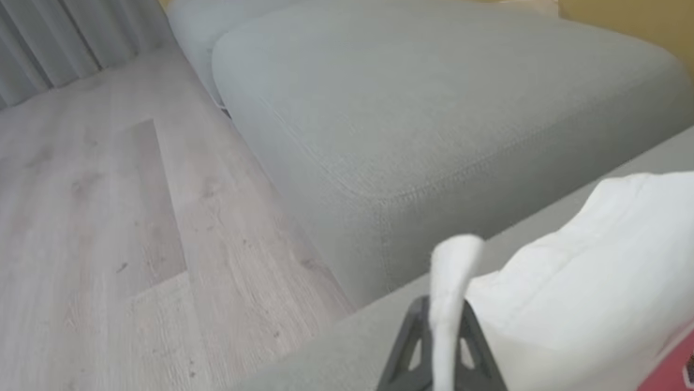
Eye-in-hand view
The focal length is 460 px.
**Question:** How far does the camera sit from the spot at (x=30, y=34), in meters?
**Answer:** It's 3.130 m away.

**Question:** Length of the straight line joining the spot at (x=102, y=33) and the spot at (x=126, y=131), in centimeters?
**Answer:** Looks like 148.6 cm.

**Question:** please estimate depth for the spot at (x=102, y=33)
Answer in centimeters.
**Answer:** The spot at (x=102, y=33) sits about 327.6 cm away.

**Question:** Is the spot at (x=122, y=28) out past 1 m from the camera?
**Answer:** yes

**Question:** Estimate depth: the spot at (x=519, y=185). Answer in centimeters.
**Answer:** Depth: 53.6 cm.

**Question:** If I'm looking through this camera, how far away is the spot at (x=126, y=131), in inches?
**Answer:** Looks like 83.4 in.

